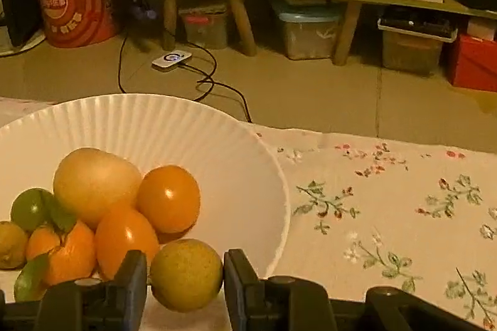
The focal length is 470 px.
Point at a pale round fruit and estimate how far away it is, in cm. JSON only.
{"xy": [97, 186], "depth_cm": 24.3}
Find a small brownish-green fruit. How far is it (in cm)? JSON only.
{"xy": [186, 274], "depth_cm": 14.3}
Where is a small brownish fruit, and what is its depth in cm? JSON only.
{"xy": [4, 242], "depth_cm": 23.1}
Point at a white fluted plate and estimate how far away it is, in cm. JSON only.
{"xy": [188, 130], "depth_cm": 29.5}
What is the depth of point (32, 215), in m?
0.249
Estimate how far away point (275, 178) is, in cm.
24.0
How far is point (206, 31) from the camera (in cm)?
118.9
